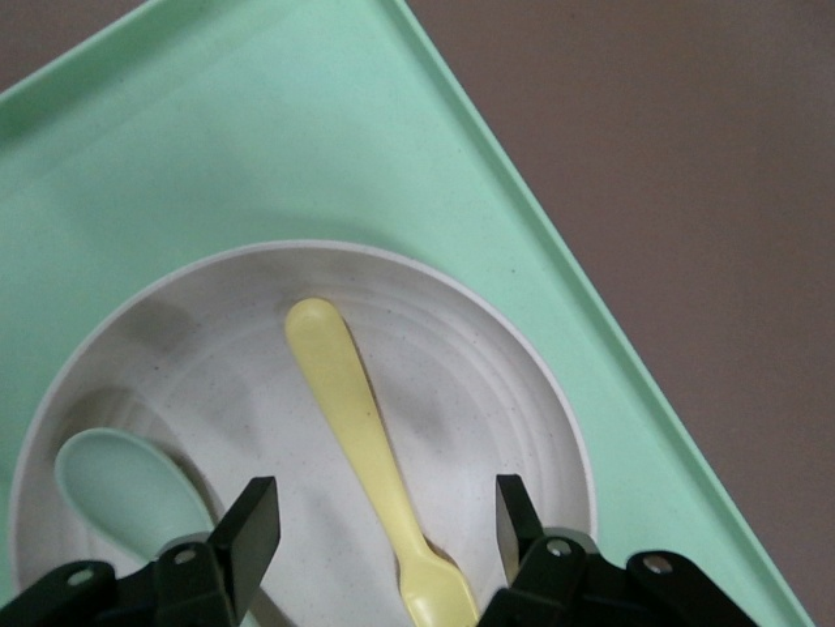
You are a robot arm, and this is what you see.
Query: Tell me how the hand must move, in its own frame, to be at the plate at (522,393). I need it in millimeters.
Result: 50 millimeters to the right, then 27 millimeters up, then 30 millimeters forward
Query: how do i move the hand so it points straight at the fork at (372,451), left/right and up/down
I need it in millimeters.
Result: 7 millimeters to the left, then 6 millimeters up
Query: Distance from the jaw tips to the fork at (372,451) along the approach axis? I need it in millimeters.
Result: 26 millimeters
